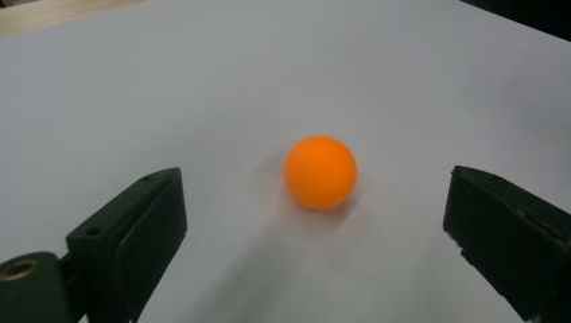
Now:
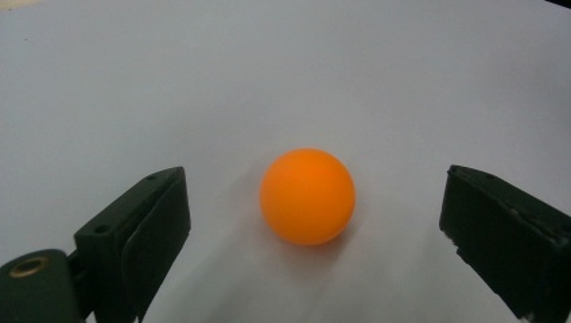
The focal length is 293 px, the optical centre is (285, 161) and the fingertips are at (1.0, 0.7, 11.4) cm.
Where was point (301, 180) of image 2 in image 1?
[316, 158]
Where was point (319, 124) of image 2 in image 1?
[327, 121]
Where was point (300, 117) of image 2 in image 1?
[311, 116]
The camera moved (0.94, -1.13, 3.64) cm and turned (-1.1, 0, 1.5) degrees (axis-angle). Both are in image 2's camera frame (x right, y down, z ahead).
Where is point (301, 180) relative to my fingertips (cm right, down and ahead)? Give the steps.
In image 1: (316, 158)
Lens distortion: small
With the camera's turn undone = (316, 158) rotated by (1.1, 0, -1.5) degrees = (316, 152)
Disparity in y = 152 - 180 = -28 px
Pixels from centre = 152 - 161 = -9 px
Depth = (focal length * move down - pixels from centre * move ahead) / disparity = (293 * (-1.13) - (-9) * 3.64) / (-28) = (-331.09 - (-32.76)) / (-28) = -298.33 / (-28) = 10.7 cm
Right of the camera = (x - centre x) * depth / focal length = (301 - 285) * 10.7 / 293 = 0.6 cm
Down from the camera = (y - centre y) * depth / focal length = (180 - 161) * 10.7 / 293 = 0.7 cm
From the fingertips = (right, down, depth) - fingertips = (0.6, 0.7, 10.7) - (1.0, 0.7, 11.4) = (-0.4, 0.0, -0.7) cm
Would the fingertips close on that exact spot? yes
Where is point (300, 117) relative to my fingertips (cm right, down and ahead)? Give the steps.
In image 1: (311, 116)
Lens distortion: small, but there's too little parallax to triangulate reliably
Estimated depth ≈ 18.0 cm
Right of the camera = (x - centre x) * depth / focal length = (300 - 285) * 18.0 / 293 = 0.9 cm
Down from the camera = (y - centre y) * depth / focal length = (117 - 161) * 18.0 / 293 = -2.7 cm
From the fingertips = (right, down, depth) - fingertips = (0.9, -2.7, 18.0) - (1.0, 0.7, 11.4) = (-0.1, -3.4, 6.6) cm
Would the fingertips close on that exact spot? no
